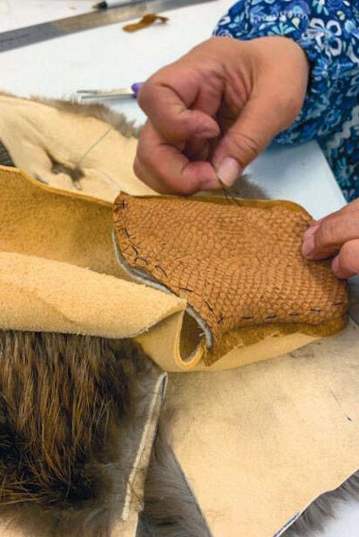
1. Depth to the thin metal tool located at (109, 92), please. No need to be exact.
I'd estimate 60 centimeters.
